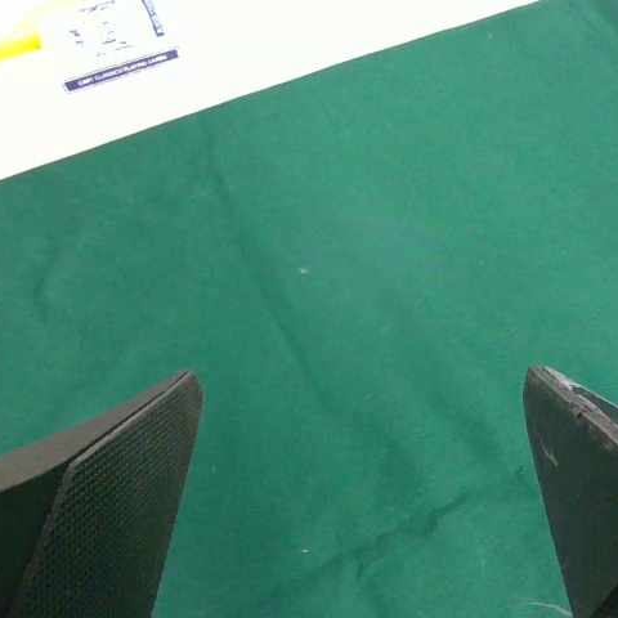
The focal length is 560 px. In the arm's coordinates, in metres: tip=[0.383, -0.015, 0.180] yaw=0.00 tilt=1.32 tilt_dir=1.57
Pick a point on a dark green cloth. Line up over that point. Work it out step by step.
Dark green cloth: pixel (495, 202)
Going straight down, the gripper lands at: (368, 478)
Offset right in the picture ≈ 0.083 m
Offset up in the picture ≈ 0.172 m
Picture right, in the arm's axes = (cos(yaw), sin(yaw)) = (cos(0.00), sin(0.00)) = (1.000, 0.000)
Picture up, in the arm's axes = (-sin(yaw), cos(yaw)) = (0.000, 1.000)
Move = offset right × picture right + offset up × picture up = 0.083 × (1.000, 0.000) + 0.172 × (0.000, 1.000) = (0.083, 0.172) m
Goal = tip + move = (0.383, -0.015) + (0.083, 0.172) = (0.466, 0.157) m
Length of the move = √(0.083² + 0.172²) = 0.191 m
Lined up before moving (within 0.02 m)? 0.191 ≥ 0.02, so no
